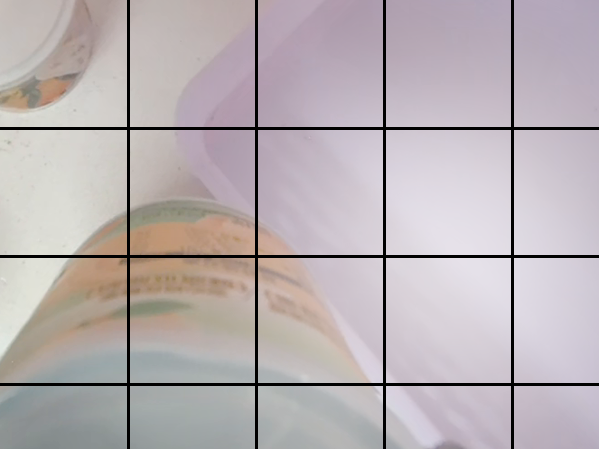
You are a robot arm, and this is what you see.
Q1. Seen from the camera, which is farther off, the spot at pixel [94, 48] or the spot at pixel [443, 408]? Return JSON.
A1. {"answer": "spot at pixel [443, 408]"}

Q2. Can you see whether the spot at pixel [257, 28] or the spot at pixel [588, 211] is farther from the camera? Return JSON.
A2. {"answer": "spot at pixel [588, 211]"}

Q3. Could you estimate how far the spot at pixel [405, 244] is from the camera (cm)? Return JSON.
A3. {"answer_cm": 29.2}

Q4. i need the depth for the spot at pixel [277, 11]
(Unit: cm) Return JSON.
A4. {"answer_cm": 19.2}

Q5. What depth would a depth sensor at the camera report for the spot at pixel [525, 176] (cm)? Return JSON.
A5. {"answer_cm": 30.5}

